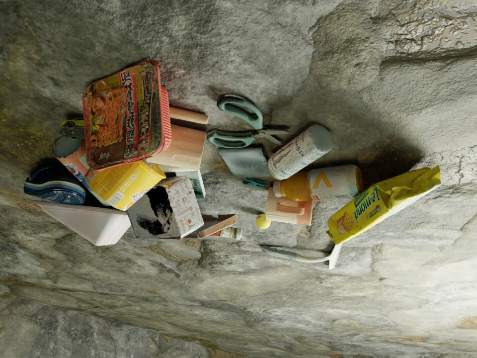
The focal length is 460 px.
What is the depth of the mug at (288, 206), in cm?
105.1
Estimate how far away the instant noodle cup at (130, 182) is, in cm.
93.0
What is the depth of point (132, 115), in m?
0.753
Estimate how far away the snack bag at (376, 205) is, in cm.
96.3
